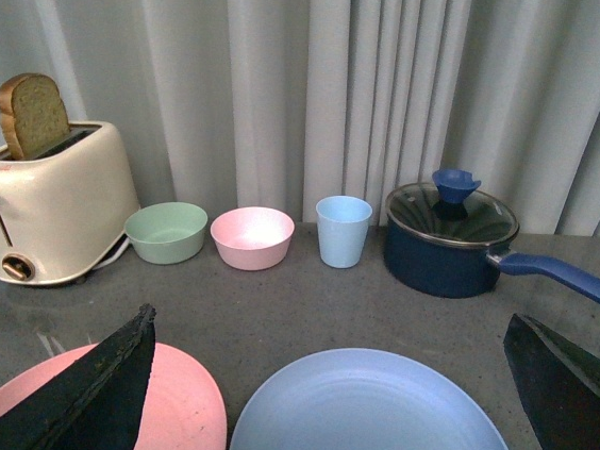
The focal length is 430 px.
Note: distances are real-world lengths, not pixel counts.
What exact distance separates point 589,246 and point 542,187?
0.388 feet

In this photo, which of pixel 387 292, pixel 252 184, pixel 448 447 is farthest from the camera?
pixel 252 184

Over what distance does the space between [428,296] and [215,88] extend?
0.42m

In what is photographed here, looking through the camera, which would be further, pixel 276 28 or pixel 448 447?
pixel 276 28

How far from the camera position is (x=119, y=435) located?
8.2 centimetres

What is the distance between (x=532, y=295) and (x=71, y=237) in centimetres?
58.2

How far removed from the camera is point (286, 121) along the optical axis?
2.079 ft

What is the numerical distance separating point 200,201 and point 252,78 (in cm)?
22.9

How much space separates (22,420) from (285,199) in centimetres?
63.7

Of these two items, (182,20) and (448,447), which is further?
(182,20)

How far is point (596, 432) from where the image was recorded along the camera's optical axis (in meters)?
0.07

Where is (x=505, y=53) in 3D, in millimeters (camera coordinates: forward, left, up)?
(554, -268, 223)

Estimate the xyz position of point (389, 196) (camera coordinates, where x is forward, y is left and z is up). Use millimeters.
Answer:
(593, -125, 40)

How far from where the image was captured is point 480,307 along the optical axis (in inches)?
20.39

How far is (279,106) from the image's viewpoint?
0.61 metres

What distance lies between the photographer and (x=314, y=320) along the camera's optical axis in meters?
0.50

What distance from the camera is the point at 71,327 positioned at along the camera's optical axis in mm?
480

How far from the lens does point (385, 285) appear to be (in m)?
0.56

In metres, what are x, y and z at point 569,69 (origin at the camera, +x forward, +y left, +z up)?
(0.565, -0.357, 0.206)

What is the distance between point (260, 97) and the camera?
0.59 m

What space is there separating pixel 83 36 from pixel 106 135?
137 mm

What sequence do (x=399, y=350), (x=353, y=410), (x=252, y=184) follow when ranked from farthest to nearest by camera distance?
(x=252, y=184) > (x=399, y=350) > (x=353, y=410)
